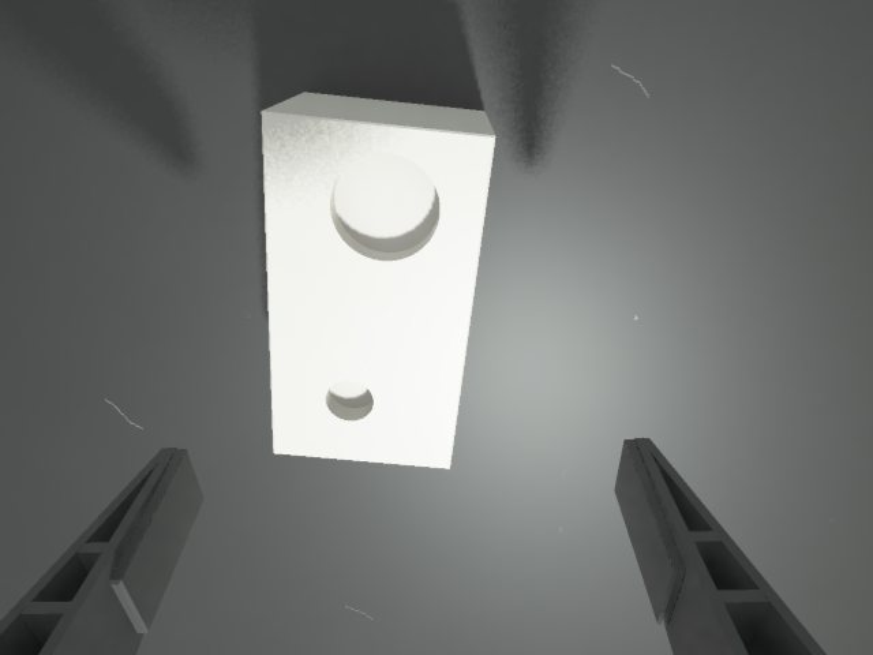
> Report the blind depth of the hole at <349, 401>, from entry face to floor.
0.7 cm
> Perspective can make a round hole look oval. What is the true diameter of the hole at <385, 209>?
2.8 cm
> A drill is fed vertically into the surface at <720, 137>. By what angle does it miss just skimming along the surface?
90°
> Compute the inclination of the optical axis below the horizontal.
63°
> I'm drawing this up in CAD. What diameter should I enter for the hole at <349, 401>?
1.5 cm
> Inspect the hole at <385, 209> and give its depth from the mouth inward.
0.7 cm
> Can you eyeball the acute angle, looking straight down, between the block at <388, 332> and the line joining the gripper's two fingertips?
83°
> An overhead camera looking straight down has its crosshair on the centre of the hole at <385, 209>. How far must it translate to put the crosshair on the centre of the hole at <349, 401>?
6.1 cm
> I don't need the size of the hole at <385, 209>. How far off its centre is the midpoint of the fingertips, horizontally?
4.9 cm
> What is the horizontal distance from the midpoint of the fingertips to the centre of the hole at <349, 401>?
2.3 cm
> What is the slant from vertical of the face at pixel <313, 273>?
90°
